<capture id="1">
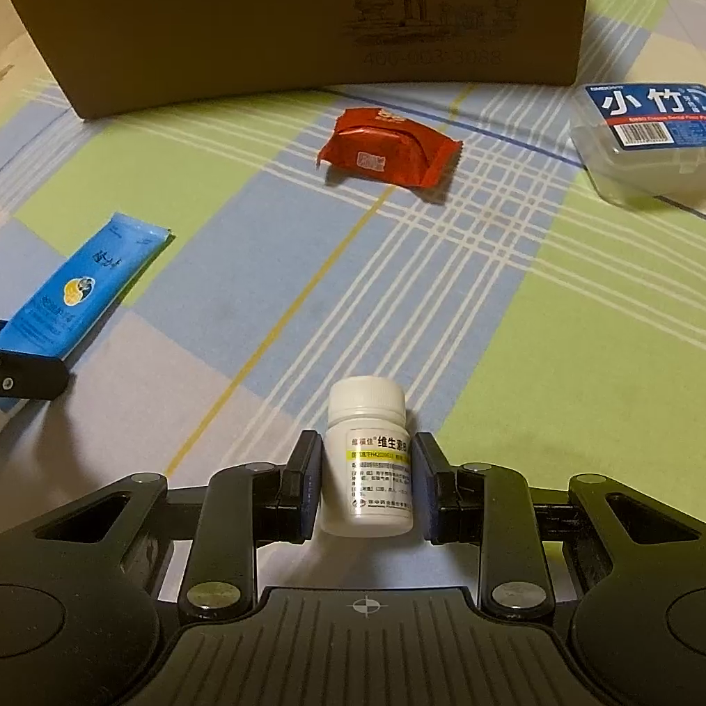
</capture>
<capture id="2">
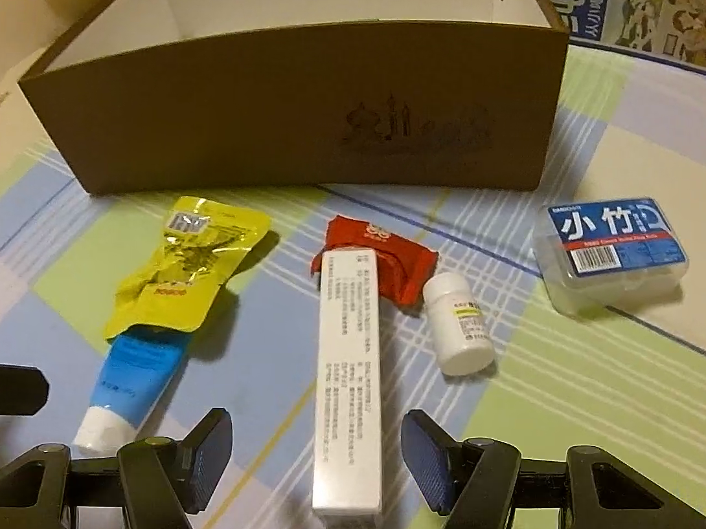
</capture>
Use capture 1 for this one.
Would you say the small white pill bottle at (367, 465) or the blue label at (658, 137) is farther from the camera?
blue label
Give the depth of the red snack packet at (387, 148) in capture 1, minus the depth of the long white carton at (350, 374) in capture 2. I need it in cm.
3.3
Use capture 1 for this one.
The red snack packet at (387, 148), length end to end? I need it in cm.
5.9
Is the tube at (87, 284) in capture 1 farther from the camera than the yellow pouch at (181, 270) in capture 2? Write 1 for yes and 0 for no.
0
